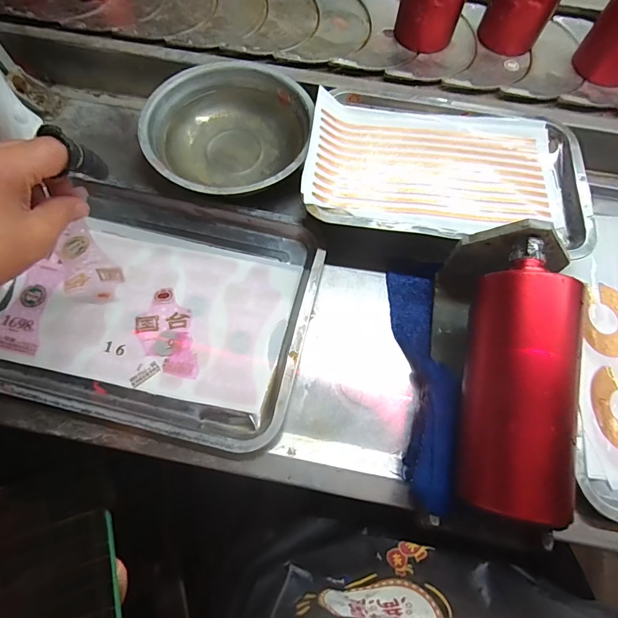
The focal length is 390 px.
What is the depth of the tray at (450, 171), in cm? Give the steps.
Edge pixels: (307, 154), (591, 195)
Real size ~ 31.9 cm
Size in pixels = sqrt((591 - 307)**2 + (195 - 154)**2) = 287 px
Distance = focal length * real size / size in pixels = 390 * 31.9 / 287 = 43.3 cm
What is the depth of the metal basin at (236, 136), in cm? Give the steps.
Edge pixels: (137, 128), (311, 128)
Real size ~ 21.1 cm
Size in pixels = 311 - 137 = 174 px
Distance = focal length * real size / size in pixels = 390 * 21.1 / 174 = 47.3 cm
